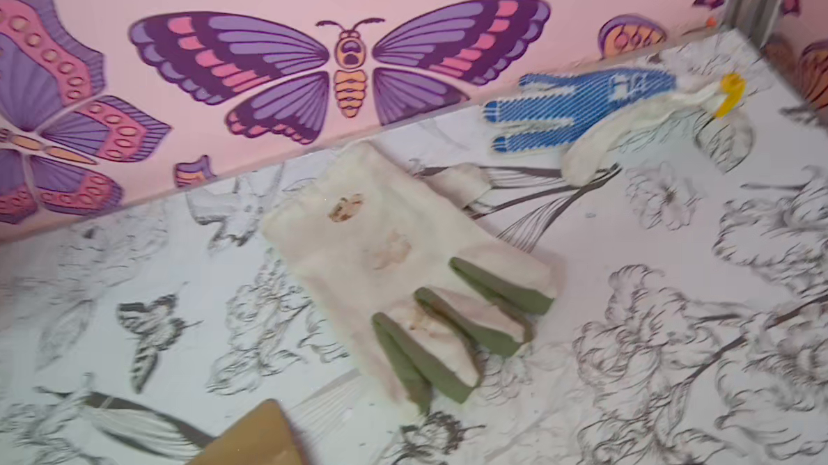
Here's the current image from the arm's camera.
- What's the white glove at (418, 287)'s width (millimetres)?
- 133 millimetres
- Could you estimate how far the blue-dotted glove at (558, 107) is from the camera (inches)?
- 16.8 inches
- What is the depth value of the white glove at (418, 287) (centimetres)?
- 36.8 centimetres
